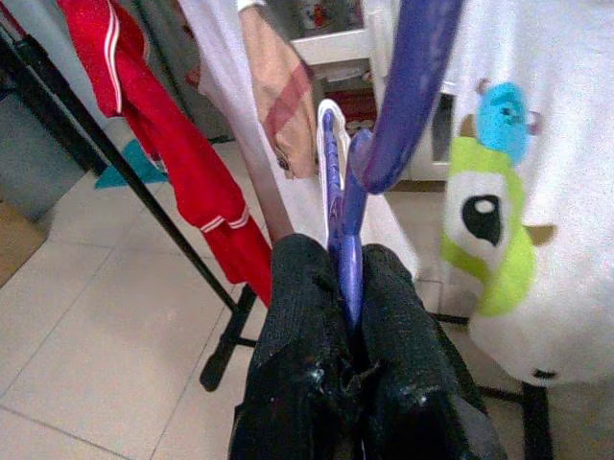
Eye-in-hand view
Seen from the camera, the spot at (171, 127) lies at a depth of 0.392m.
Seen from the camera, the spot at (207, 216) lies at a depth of 0.480m.
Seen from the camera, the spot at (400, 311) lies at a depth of 0.068m.
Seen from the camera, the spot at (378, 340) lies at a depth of 0.065m.
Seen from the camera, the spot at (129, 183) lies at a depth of 0.608m.
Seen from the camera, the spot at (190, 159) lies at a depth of 0.423m.
